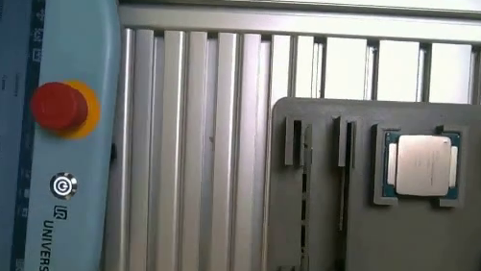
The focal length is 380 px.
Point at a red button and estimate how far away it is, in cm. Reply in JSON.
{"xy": [58, 105], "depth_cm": 22.2}
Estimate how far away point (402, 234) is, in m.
0.280
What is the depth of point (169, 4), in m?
0.283
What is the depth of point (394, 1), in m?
0.279
